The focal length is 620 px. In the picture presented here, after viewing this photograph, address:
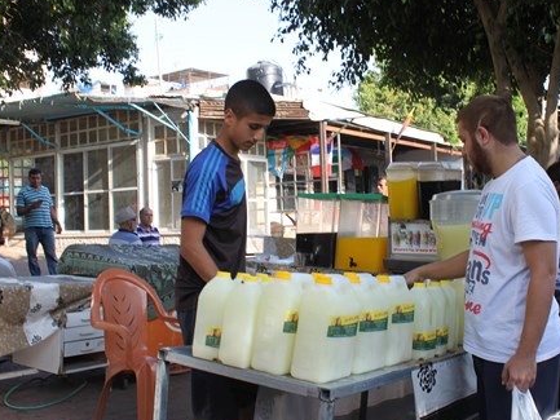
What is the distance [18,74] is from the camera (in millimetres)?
11780

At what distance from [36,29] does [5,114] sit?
578cm

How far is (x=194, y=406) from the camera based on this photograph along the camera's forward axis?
9.36 ft

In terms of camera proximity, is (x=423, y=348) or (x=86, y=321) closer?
(x=423, y=348)

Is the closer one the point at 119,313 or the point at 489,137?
the point at 489,137

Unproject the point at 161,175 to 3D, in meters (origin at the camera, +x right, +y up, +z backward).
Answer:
(-2.98, 0.88, -15.83)

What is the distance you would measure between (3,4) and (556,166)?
28.8ft

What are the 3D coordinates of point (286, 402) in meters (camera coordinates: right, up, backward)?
(0.04, -0.99, -3.21)

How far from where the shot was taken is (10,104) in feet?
49.4

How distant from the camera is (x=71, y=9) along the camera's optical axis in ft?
32.6

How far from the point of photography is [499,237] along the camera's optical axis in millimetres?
2215

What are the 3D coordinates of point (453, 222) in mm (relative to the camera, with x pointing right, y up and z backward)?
(1032, -77, -3637)

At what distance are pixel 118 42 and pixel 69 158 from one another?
6387mm

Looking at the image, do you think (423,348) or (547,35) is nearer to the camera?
(423,348)

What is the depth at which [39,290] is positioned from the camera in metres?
4.87

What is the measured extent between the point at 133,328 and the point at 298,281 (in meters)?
2.24

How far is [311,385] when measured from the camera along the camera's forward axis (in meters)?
2.16

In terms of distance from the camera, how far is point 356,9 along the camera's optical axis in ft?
25.2

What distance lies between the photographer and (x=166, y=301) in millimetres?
5949

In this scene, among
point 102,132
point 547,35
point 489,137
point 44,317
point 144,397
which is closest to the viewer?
point 489,137

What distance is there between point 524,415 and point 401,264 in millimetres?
2025

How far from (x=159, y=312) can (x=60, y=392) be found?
1.66 meters

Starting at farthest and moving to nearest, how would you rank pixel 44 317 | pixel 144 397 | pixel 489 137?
pixel 44 317, pixel 144 397, pixel 489 137
